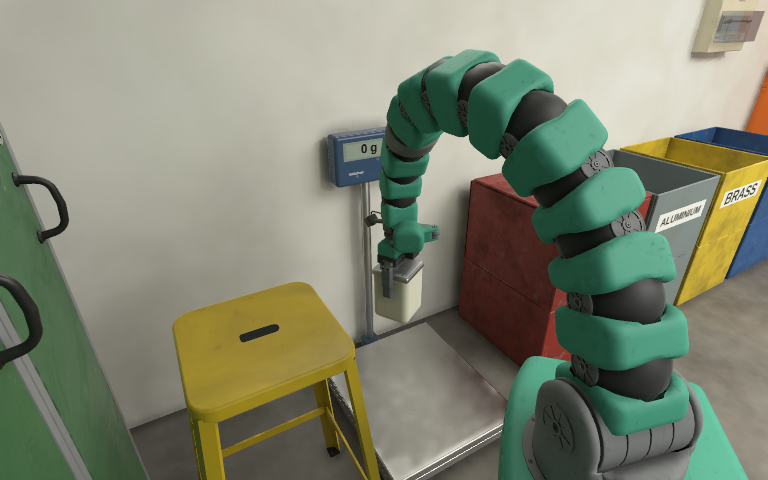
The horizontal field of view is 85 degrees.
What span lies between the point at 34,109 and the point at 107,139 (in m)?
0.141

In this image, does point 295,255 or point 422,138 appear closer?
point 422,138

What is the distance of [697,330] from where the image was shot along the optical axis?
1.743 m

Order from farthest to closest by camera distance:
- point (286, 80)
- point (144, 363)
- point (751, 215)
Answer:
point (751, 215) → point (144, 363) → point (286, 80)

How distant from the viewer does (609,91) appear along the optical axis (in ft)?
6.051

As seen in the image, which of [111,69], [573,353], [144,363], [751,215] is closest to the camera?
[573,353]

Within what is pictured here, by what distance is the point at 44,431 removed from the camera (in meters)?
0.468

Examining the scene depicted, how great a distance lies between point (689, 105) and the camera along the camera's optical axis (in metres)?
2.206

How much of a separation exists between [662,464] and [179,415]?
138.5cm

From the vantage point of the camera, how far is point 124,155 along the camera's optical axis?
3.402 feet

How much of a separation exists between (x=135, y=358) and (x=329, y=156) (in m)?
0.834

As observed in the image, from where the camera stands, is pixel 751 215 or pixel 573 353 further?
pixel 751 215

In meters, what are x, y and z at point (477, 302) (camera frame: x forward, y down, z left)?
(1.698, 0.251, -0.376)

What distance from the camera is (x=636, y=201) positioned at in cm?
44.9

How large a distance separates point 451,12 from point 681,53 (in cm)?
138.0

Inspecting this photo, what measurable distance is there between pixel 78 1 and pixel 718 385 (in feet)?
7.083

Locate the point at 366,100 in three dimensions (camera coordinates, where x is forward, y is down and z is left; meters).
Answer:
(1.296, -0.428, 0.054)

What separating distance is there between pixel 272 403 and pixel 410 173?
1.019 meters

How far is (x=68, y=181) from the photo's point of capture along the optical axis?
100.1 cm

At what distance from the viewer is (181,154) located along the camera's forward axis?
1099 millimetres

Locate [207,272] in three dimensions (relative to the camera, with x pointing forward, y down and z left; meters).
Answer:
(1.262, 0.097, 0.527)

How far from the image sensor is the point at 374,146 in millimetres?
1275

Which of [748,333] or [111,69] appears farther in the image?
[748,333]
